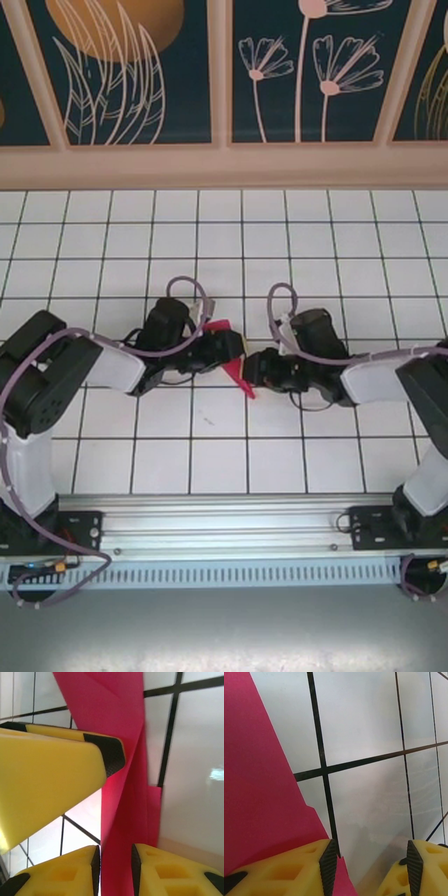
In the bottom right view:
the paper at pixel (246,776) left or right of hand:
left
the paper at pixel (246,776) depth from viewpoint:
0.07m
